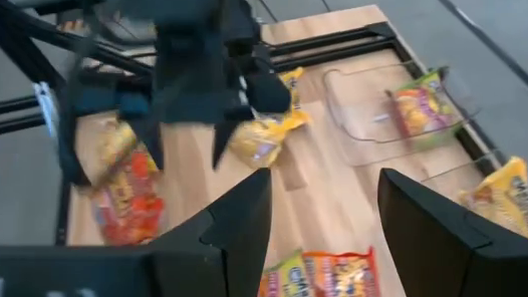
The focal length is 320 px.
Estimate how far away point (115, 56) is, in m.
0.606
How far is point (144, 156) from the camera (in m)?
0.564
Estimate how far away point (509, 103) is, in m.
1.724
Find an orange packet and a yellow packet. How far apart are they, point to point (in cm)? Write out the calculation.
Orange packet: pixel (342, 274), depth ≈ 46.3 cm
Yellow packet: pixel (503, 201), depth ≈ 49.9 cm
Difference in the image plane ≈ 27.3 cm
Depth difference = 49.9 − 46.3 = 3.6 cm
Distance = √(difference in the image plane² + depth difference²) = √(27.3² + 3.6²) = 27.5 cm
